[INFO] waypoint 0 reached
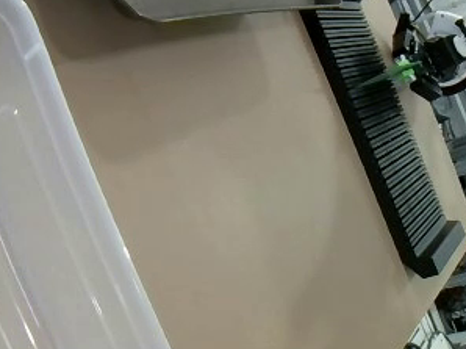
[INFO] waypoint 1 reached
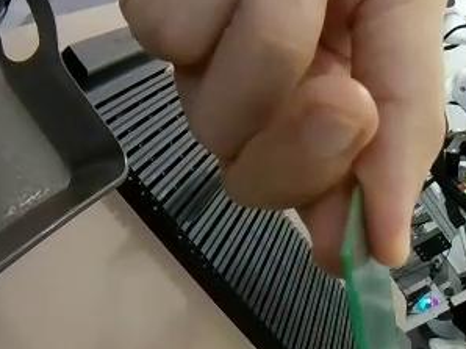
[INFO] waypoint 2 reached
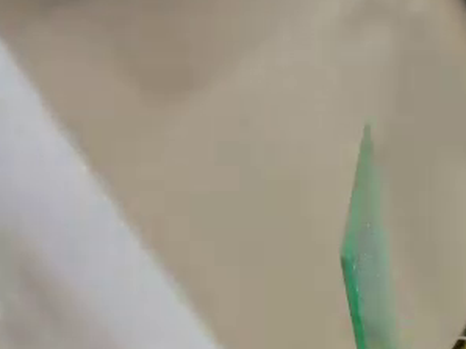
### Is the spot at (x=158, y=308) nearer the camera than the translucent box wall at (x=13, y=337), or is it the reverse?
spot at (x=158, y=308)

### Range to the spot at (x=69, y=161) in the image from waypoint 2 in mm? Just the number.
242

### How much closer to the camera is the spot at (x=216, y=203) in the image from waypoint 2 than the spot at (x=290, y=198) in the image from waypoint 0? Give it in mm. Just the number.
246

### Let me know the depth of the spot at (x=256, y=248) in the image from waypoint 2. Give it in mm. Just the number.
415

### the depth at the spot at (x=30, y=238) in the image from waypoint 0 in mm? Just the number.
361

